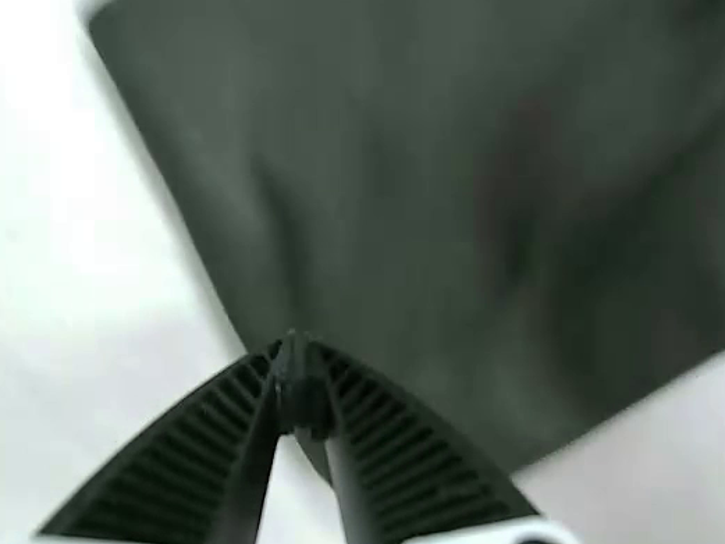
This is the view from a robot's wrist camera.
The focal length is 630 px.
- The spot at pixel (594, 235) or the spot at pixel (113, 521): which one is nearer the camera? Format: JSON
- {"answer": "spot at pixel (113, 521)"}
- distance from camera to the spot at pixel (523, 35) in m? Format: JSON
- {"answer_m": 0.181}
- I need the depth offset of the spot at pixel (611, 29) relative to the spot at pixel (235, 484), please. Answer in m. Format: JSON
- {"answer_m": 0.090}
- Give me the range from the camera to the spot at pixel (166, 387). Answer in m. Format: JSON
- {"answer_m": 0.185}
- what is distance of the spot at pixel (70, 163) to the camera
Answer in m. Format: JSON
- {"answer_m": 0.189}
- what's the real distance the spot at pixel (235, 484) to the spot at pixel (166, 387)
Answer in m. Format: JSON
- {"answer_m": 0.104}
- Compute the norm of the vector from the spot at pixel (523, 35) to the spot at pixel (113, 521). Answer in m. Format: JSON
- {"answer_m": 0.162}
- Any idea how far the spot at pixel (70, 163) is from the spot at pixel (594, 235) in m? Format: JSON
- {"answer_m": 0.156}
